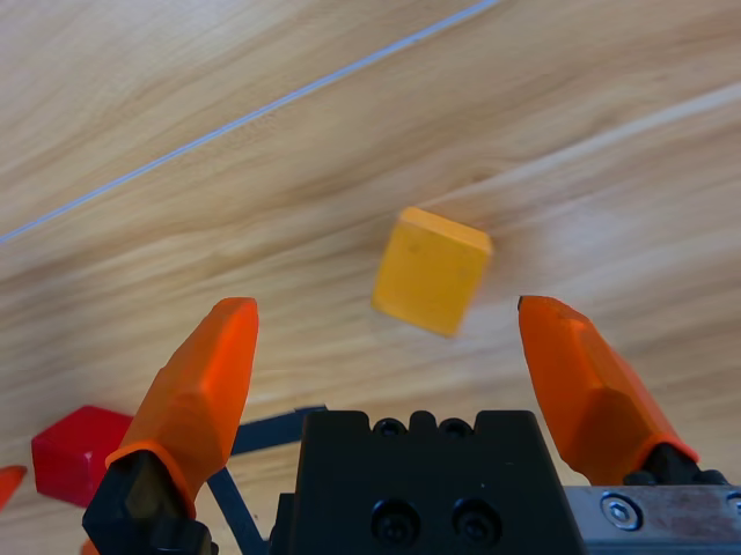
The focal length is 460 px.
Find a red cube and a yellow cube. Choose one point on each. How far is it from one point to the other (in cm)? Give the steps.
Red cube: pixel (76, 456), depth ≈ 25.3 cm
Yellow cube: pixel (432, 271), depth ≈ 17.8 cm
Offset across the image ≈ 21.5 cm
Depth offset = 25.3 - 17.8 = 7.5 cm
Straight-line distance = √(offset across the image² + depth offset²) = √(21.5² + 7.5²) = 22.8 cm
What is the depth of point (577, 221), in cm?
19.7
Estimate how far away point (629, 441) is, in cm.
9.5
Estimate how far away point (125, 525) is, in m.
0.073
